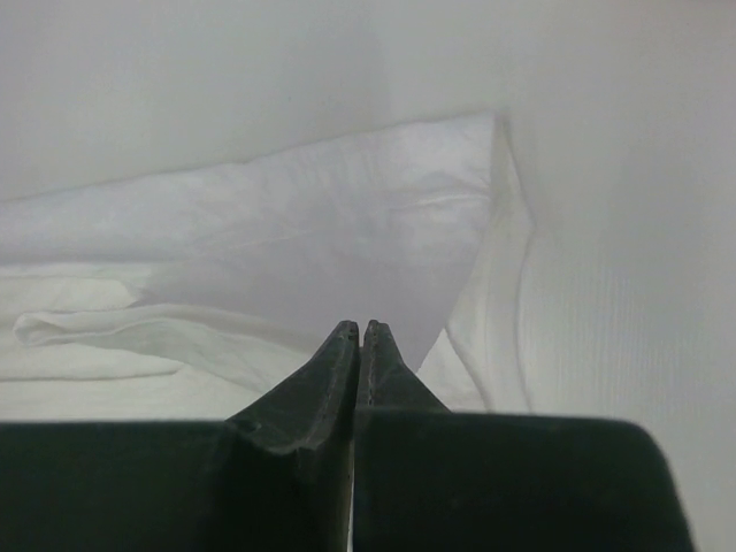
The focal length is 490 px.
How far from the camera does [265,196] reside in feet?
1.10

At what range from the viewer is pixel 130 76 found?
342 mm

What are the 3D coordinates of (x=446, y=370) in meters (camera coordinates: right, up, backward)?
(0.053, -0.063, -0.329)

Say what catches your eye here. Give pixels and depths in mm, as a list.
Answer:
- cloth (330, 230): 333 mm

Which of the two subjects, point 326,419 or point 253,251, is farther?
point 253,251

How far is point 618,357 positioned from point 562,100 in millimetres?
172

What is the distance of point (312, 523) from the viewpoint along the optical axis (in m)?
0.07

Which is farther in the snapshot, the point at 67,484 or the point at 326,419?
the point at 326,419

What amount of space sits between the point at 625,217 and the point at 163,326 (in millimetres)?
319

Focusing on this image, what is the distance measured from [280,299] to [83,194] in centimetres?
15.7

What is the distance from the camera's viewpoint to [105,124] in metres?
0.34

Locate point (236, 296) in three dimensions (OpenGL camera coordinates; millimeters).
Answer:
(-90, -14, -340)

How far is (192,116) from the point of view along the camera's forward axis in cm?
33.9

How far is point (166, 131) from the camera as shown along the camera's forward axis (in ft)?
1.12

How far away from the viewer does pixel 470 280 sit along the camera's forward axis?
327 millimetres

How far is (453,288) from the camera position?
32.8 cm

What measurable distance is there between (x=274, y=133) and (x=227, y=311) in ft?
0.41

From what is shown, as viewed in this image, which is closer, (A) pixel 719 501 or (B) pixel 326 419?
(B) pixel 326 419
